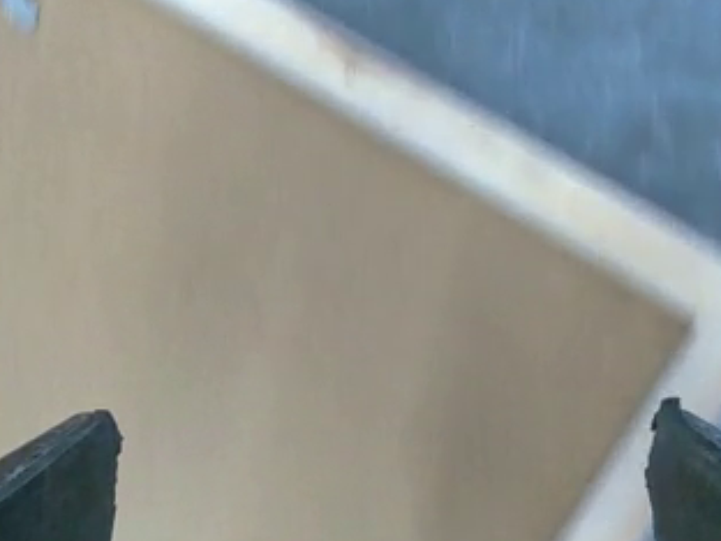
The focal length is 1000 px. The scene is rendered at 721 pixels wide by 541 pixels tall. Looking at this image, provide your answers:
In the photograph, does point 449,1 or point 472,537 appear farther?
point 449,1

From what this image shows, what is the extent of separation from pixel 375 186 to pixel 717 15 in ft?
0.33

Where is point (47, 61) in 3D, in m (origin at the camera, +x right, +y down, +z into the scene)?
(-0.088, -0.059, 0.287)

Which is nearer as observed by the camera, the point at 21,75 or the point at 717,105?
the point at 717,105

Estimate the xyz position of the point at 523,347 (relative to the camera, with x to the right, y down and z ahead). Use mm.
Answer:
(42, 20, 254)

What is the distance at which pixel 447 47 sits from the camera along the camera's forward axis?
27.0 centimetres

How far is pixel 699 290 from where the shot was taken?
0.25m

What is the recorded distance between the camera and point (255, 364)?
0.26m

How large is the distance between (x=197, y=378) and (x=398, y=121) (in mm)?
86

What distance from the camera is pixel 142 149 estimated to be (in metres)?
0.28

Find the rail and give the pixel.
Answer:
(340, 52)

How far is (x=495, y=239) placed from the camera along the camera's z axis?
259mm

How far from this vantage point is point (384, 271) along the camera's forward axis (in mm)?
262

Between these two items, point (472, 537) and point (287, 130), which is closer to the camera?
point (472, 537)

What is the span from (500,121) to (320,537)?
0.12 m

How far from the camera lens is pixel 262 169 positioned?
272mm

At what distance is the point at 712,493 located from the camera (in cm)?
11.5

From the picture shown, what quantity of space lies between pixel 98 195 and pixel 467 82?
0.345 feet
